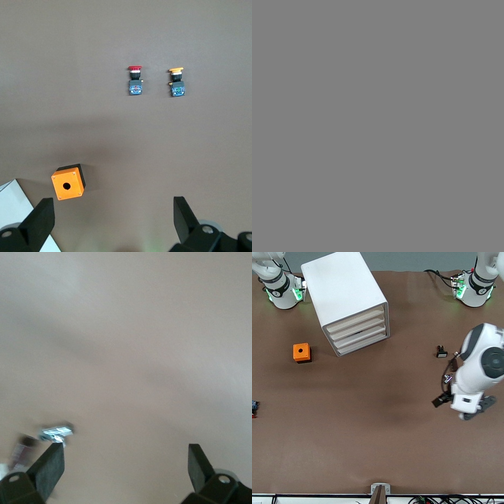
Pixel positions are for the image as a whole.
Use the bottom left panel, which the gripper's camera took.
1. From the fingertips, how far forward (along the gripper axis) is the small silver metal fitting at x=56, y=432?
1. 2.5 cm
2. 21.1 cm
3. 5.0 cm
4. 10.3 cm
2. 21.1 cm
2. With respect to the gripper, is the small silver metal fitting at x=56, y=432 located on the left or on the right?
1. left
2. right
1. left
